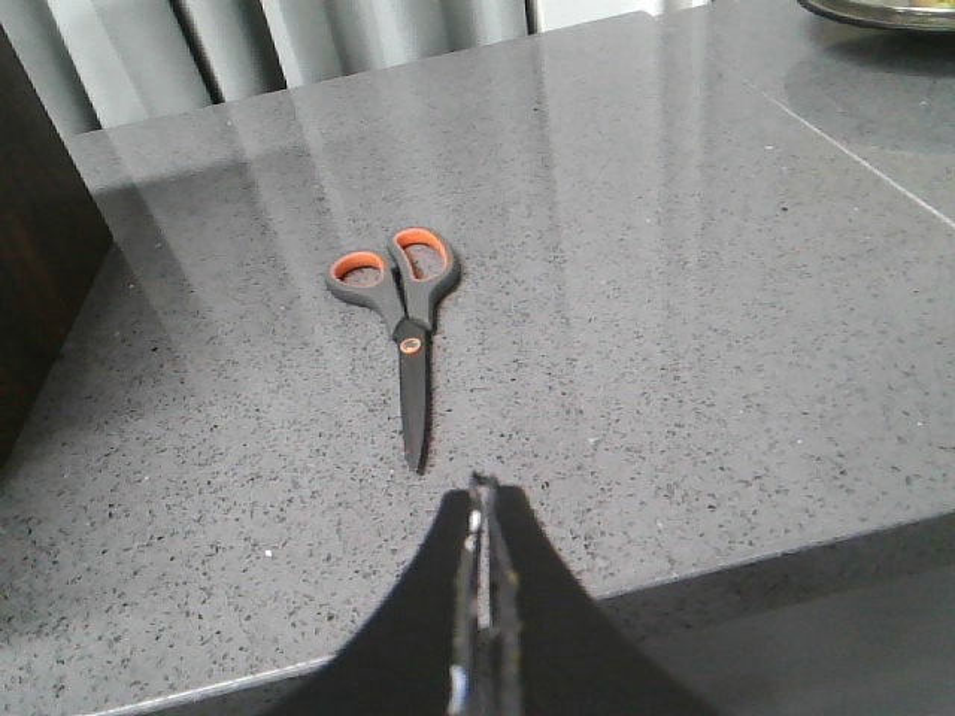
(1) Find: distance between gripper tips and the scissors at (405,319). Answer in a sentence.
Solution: Distance from the claw tips to the scissors at (405,319) is estimated at 0.284 meters.
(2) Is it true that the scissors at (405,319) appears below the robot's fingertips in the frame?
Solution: No.
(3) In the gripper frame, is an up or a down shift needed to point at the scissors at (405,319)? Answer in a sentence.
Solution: For pointing at the scissors at (405,319), the required vertical shift in the gripper frame is down.
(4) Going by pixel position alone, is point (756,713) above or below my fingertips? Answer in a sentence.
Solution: In the camera image, point (756,713) is below the fingertips.
